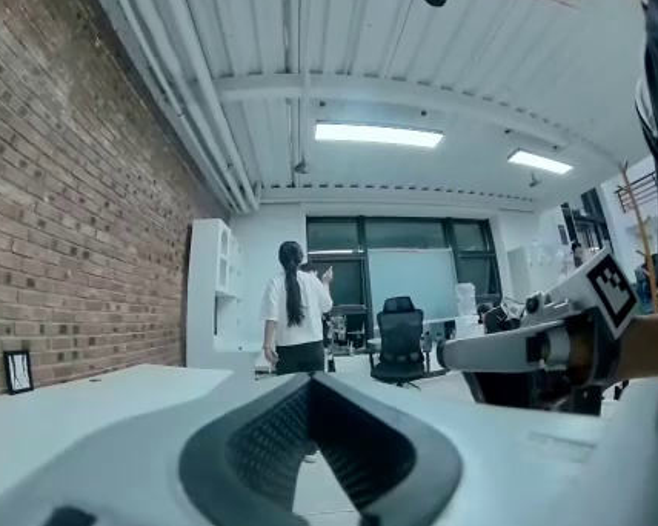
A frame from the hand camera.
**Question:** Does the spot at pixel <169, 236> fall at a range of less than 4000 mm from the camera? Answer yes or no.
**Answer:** Yes

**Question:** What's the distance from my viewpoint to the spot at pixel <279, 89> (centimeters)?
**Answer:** The z-distance from the camera to the spot at pixel <279, 89> is 156.2 cm.

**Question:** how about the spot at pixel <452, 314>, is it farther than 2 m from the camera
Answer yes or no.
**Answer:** Yes

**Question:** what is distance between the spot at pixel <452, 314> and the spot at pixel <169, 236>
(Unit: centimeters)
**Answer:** A string stretched from the spot at pixel <452, 314> to the spot at pixel <169, 236> would measure 409.7 cm.

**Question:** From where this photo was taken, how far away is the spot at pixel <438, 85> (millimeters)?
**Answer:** The spot at pixel <438, 85> lies at roughly 1767 mm from the camera.

